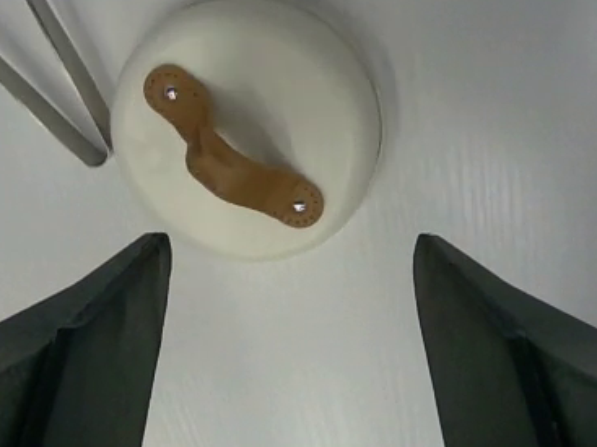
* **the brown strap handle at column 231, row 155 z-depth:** 23cm
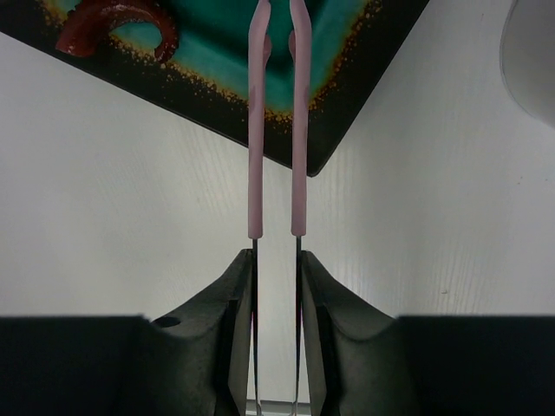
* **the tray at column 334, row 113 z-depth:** 19cm
